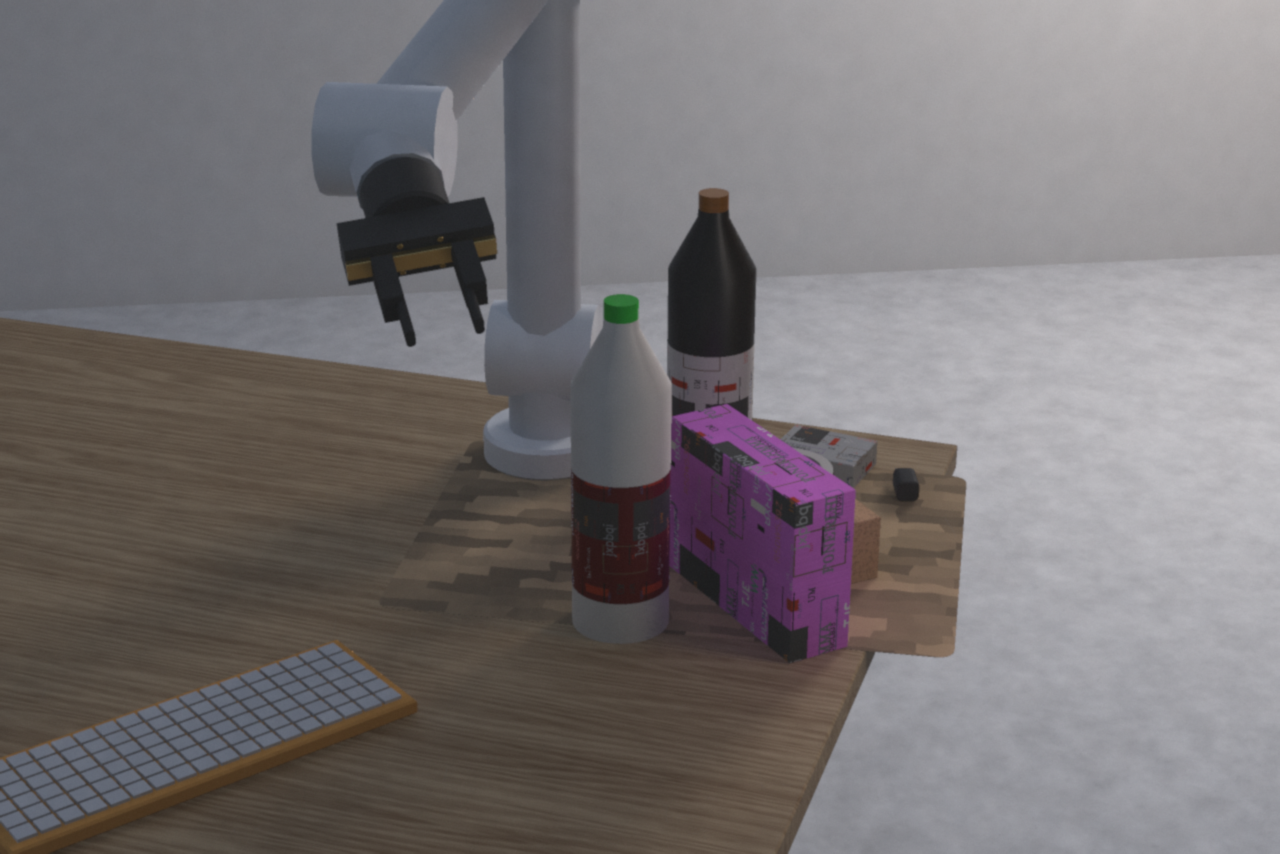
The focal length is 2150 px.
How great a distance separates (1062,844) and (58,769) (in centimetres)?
152.7

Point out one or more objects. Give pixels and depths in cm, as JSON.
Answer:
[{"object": "keyboard", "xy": [189, 746], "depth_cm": 173.0}]

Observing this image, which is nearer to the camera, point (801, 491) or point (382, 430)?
point (801, 491)

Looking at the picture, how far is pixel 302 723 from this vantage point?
1.761 meters

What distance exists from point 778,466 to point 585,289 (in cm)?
281.4

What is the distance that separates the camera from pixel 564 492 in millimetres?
2196

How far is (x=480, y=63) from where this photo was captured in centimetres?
194.1

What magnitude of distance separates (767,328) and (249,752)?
112.06 inches

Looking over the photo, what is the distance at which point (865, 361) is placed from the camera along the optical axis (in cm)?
430.8

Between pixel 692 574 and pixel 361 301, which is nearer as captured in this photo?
pixel 692 574

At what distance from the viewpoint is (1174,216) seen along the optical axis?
190.13 inches

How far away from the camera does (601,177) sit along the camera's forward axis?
4.601m

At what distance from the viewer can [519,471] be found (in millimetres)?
2218

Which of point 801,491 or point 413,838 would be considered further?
point 801,491

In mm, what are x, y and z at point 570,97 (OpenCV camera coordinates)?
(-68, -322, 2096)

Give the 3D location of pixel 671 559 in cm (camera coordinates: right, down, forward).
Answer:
(3.0, 12.6, 204.3)

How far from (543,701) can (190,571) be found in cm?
41.5

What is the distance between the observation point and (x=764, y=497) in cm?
186.5
